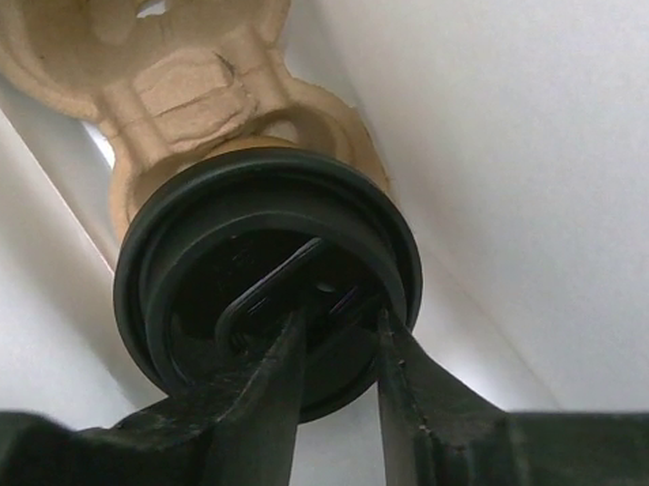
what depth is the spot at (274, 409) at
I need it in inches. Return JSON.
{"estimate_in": 4.4}
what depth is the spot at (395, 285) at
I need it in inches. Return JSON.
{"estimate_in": 6.0}
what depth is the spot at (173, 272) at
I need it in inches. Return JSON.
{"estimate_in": 5.8}
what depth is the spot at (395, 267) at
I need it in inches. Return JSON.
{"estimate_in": 6.1}
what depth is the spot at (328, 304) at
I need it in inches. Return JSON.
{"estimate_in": 6.1}
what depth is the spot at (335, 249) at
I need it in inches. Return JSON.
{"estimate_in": 5.9}
